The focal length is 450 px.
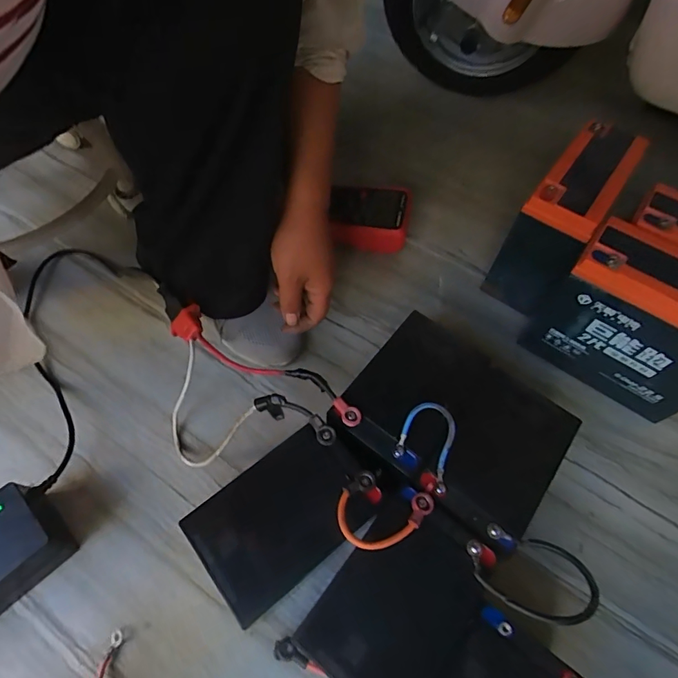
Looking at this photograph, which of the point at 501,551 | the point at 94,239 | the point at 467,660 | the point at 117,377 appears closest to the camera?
the point at 467,660

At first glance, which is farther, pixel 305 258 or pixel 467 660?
pixel 305 258

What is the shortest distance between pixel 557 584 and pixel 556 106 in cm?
72.8

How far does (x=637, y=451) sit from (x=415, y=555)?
0.333 m

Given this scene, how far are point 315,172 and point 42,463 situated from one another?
16.45 inches

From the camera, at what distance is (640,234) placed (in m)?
0.458

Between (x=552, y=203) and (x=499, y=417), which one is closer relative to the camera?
(x=499, y=417)

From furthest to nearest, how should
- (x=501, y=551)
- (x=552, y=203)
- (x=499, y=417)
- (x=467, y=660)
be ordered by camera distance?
(x=552, y=203) > (x=499, y=417) > (x=501, y=551) > (x=467, y=660)

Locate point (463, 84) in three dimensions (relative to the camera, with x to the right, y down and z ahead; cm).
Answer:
(24.0, -49.1, 85.9)

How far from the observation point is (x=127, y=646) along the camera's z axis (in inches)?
15.74

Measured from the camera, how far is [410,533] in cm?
36.2

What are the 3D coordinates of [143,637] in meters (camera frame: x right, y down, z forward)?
(-0.178, 0.271, 0.406)

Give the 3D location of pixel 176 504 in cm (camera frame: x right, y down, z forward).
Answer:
(-16.9, 17.2, 46.3)

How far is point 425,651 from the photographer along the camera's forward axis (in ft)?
1.083

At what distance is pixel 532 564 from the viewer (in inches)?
18.09

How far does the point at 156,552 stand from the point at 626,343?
532 millimetres

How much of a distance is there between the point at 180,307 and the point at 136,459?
17.4cm

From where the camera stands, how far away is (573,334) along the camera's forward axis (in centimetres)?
50.6

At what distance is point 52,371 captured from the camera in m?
0.530

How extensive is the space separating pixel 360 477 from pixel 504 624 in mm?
153

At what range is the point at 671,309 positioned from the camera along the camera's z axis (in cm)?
41.9

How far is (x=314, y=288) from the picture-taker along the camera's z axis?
44.5 centimetres

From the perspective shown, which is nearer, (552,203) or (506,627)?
(506,627)
